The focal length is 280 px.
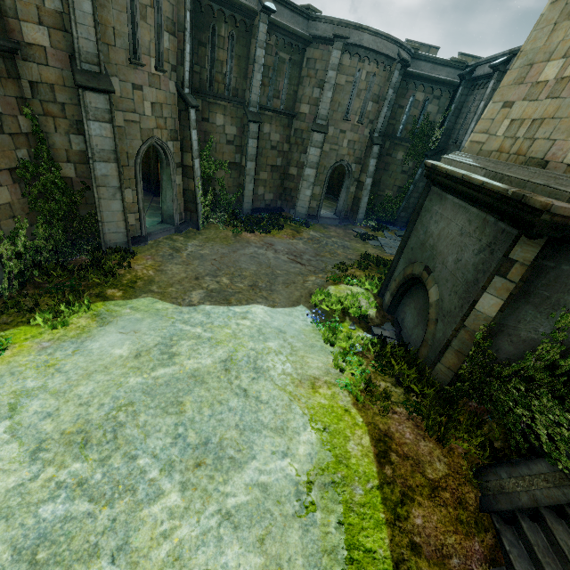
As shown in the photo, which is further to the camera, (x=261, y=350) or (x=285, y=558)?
(x=261, y=350)

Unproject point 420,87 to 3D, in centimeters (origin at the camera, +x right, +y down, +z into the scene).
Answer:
(865, -1256, 1814)

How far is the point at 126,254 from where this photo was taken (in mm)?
10531

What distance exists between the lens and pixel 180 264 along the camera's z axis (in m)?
11.0

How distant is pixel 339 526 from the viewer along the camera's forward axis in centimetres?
441

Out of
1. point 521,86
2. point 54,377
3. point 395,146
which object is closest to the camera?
point 54,377

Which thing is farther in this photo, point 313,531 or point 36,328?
point 36,328

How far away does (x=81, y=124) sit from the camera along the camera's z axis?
361 inches

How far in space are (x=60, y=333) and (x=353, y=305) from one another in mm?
8478

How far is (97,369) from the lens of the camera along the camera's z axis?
20.0ft

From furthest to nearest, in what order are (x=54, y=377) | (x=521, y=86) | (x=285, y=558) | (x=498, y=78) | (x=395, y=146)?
1. (x=395, y=146)
2. (x=498, y=78)
3. (x=521, y=86)
4. (x=54, y=377)
5. (x=285, y=558)

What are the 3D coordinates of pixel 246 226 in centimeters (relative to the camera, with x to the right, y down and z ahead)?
(-210, -317, 1548)

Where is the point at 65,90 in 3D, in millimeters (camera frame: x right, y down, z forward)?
(-6650, -5895, 8633)

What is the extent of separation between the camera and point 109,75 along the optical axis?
9.13m

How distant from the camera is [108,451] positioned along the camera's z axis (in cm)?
465

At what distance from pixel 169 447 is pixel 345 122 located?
1852 centimetres

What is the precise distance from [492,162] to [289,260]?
8.10 meters

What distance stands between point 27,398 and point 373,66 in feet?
67.2

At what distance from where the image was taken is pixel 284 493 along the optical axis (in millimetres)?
4633

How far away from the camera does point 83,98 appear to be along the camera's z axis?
8539 millimetres

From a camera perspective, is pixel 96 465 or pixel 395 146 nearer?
pixel 96 465

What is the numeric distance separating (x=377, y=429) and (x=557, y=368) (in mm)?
4145

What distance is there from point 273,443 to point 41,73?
11724 millimetres
